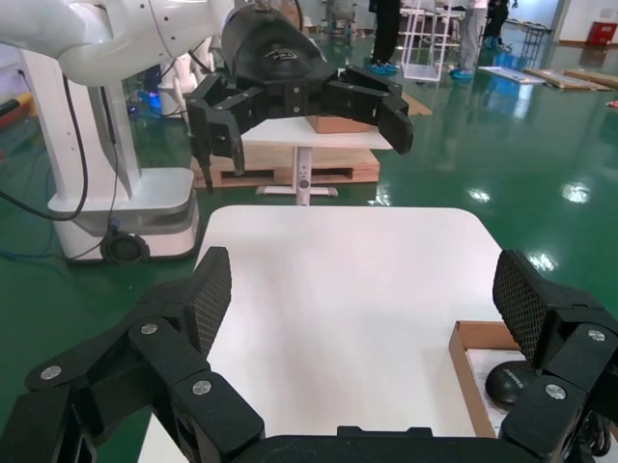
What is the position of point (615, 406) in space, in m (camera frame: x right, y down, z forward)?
(0.071, 0.041, 0.092)

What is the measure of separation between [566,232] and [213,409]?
2604 mm

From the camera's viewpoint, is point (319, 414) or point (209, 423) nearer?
point (209, 423)

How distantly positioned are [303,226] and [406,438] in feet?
2.63

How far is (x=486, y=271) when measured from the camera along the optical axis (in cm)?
71.3

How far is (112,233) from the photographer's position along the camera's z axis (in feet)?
5.72

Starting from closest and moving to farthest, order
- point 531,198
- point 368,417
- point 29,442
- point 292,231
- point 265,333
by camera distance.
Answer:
point 29,442, point 368,417, point 265,333, point 292,231, point 531,198

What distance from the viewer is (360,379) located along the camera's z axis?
0.55 meters

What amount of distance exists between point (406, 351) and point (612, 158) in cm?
330.2

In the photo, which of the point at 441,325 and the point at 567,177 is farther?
the point at 567,177

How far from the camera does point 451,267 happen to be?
72.5cm

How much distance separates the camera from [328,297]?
2.244ft

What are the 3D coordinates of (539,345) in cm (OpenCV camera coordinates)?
(6.7, 3.3, 11.7)

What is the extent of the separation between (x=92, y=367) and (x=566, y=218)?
2.74 metres

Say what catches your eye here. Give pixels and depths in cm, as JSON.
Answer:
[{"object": "mouse", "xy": [506, 383], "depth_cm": 49.6}]

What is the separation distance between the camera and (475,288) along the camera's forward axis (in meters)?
0.68

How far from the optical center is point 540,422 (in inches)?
2.80

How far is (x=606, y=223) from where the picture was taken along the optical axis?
7.509ft
